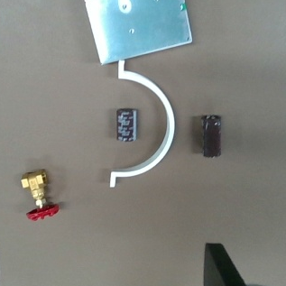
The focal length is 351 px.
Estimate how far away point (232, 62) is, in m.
0.53
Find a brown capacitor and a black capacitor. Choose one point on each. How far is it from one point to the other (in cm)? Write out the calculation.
Brown capacitor: pixel (211, 134), depth ≈ 52.7 cm
Black capacitor: pixel (125, 125), depth ≈ 52.3 cm
Difference across the image ≈ 13.1 cm
Depth difference = 52.7 - 52.3 = 0.4 cm
Distance = √(difference across the image² + depth difference²) = √(13.1² + 0.4²) = 13.1 cm
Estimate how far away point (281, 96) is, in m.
0.55
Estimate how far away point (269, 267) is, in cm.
62.7
